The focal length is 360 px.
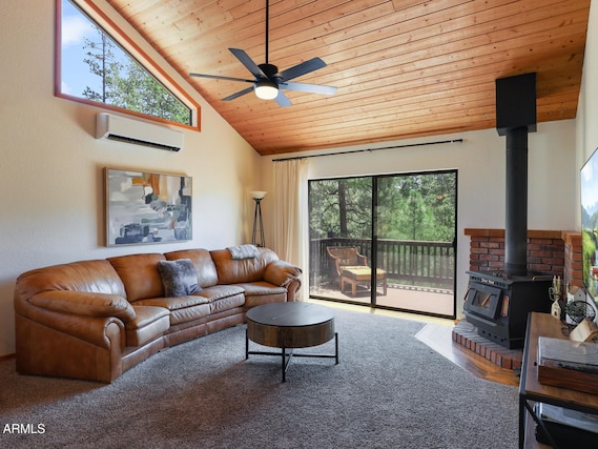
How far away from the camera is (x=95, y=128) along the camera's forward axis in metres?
3.98

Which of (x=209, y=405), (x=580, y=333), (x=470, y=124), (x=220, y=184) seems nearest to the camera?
(x=580, y=333)

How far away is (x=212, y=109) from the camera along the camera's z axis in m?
5.37

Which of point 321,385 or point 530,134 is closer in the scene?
point 321,385

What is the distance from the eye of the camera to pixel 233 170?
19.0 feet

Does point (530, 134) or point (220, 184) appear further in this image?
point (220, 184)

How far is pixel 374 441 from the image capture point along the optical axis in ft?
6.84

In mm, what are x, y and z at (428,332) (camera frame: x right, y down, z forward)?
(1455, 1218, 4047)

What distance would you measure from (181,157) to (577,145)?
183 inches

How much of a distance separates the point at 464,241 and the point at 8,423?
15.0ft

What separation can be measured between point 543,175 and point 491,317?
5.92ft

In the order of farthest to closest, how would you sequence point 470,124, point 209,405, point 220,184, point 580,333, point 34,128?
point 220,184, point 470,124, point 34,128, point 209,405, point 580,333

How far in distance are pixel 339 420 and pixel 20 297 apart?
8.91 ft

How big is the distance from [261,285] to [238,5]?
3110 mm

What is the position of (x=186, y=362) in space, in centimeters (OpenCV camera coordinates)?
(-100, 123, 326)

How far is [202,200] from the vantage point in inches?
207

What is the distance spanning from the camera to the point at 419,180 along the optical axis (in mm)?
4864

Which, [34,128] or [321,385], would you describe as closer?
[321,385]

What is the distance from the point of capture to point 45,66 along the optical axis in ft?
11.9

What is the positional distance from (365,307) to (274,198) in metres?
2.30

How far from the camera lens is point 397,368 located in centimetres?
309

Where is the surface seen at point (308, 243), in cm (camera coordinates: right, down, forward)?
(16, 31, 589)

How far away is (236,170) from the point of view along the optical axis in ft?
19.2
